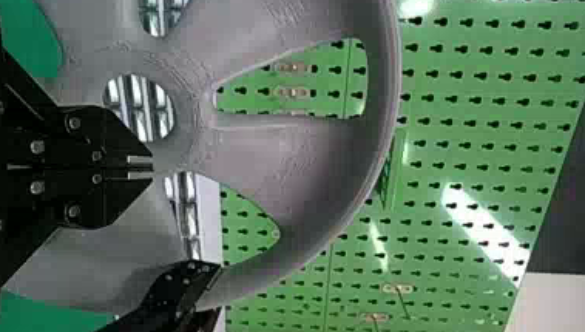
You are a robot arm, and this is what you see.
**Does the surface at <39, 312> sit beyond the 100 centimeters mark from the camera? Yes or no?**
No

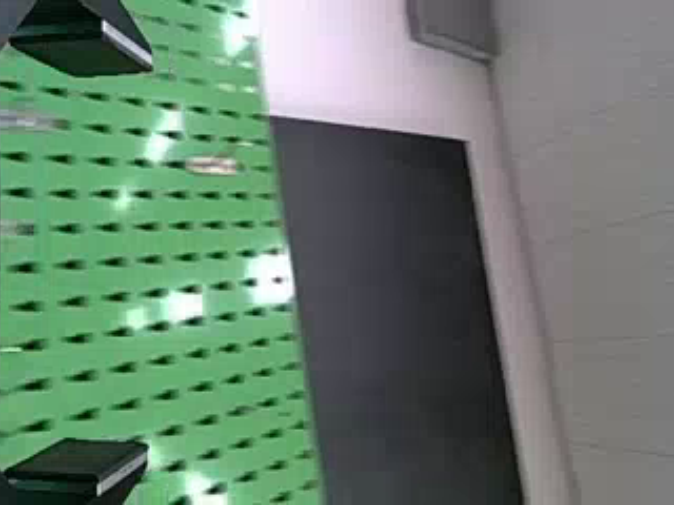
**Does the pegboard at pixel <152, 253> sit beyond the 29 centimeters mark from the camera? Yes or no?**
Yes

